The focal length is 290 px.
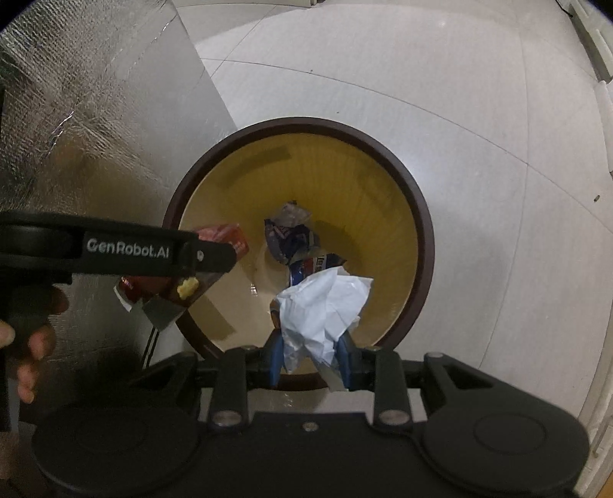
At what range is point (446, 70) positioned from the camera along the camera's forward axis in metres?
0.544

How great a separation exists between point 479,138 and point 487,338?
0.430 metres

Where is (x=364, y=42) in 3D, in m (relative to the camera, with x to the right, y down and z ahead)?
(0.135, -0.584, 0.566)

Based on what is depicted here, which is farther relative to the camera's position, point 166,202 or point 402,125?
point 402,125

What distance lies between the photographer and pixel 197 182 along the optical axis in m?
0.262

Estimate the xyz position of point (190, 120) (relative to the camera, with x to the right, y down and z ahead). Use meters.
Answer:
(-0.173, -0.207, 0.340)

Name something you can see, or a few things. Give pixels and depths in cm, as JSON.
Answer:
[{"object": "yellow-lined bin", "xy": [417, 214], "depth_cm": 24.2}, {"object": "silvery sheet", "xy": [95, 114], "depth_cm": 18.3}]

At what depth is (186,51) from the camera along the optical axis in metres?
0.257

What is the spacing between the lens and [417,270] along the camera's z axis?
241 millimetres

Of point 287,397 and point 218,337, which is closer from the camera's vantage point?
point 218,337

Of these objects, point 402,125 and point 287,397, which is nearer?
point 287,397

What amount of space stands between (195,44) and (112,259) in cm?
88.3

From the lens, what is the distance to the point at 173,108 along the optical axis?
0.957 feet

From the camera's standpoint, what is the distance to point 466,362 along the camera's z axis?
0.468 meters

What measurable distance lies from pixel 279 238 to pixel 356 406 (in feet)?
1.076

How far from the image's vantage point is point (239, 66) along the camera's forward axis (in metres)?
0.577

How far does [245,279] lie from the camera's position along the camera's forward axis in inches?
17.50

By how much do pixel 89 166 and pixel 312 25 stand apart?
0.718 meters
